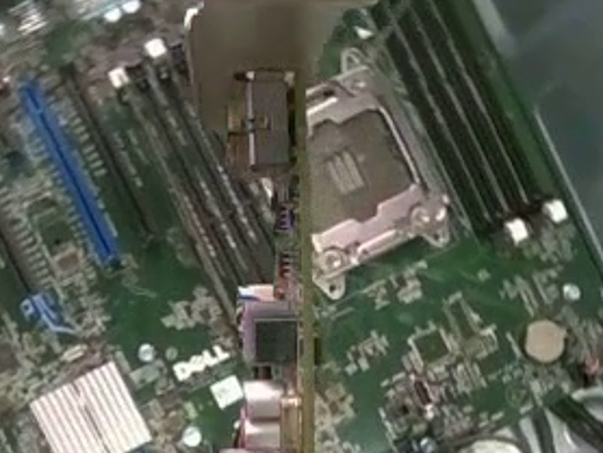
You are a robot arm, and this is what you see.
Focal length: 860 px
Query: How much is the distance from the green motherboard located at (458,324) to the point at (382,111)? Roughly is fine.
Result: Approx. 11 cm
Query: How far is the point at (499,211) located from the point at (445,304)? Roughly is fine.
Result: Approx. 5 cm
Query: What's the camera's distance to the green motherboard located at (458,324)? Roughly is fine.
Result: Approx. 42 cm
Query: depth from camera for the point at (499,211)
Roughly is fine.
Result: Approx. 42 cm
Query: Is it more than 24 cm from the camera to the point at (40,356)?
Result: Yes
Query: Compute the depth of the point at (198,343) in camera coordinates. Roughly is fine.
Result: Approx. 40 cm
Query: So how far away from us is the point at (382,111) in this picture? Roughly is fine.
Result: Approx. 42 cm
Query: Can you tell how far the point at (569,183) is from the camera? Roughly is fine.
Result: Approx. 42 cm
